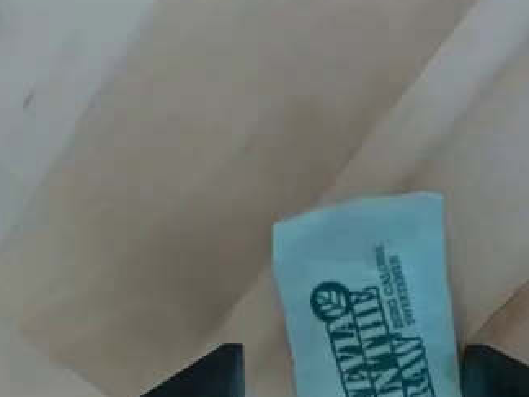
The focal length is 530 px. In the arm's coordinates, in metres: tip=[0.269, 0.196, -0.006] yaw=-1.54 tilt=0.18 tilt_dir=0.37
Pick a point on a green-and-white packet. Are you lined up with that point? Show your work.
Green-and-white packet: at (358, 252)
Spot straight below the gripper: (337, 365)
Error right in the image ≈ 0.004 m
Error up in the image ≈ 0.024 m
Image right, in the arm's axes = (cos(yaw), sin(yaw)) = (cos(-1.54), sin(-1.54)) = (0.031, -1.000)
Image up, in the arm's axes = (-sin(yaw), cos(yaw)) = (1.000, 0.031)
Move = error right × image right + error up × image up = 0.004 × (0.031, -1.000) + 0.024 × (1.000, 0.031) = (0.024, -0.003) m
New position = tip + move = (0.269, 0.196) + (0.024, -0.003) = (0.293, 0.193) m
Length of the move = √(0.024² + (-0.003)²) = 0.024 m
Lined up (within 0.02 m)? 0.024 ≥ 0.02, so no
